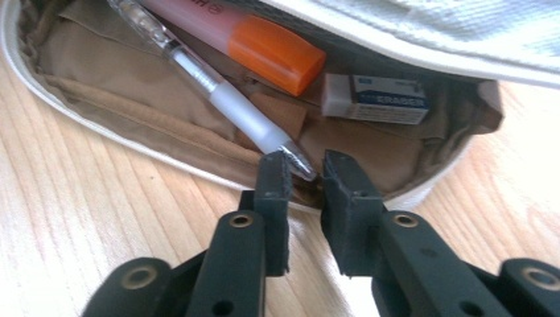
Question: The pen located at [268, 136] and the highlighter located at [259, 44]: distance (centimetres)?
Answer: approximately 5.2 cm

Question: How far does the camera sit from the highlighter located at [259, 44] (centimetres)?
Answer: approximately 13.0 cm

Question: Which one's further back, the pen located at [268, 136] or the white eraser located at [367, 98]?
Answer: the white eraser

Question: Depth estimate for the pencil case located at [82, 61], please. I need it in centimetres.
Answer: approximately 14.3 cm

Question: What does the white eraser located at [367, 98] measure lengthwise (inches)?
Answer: approximately 1.8 in

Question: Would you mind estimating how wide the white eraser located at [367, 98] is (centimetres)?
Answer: approximately 1.9 cm

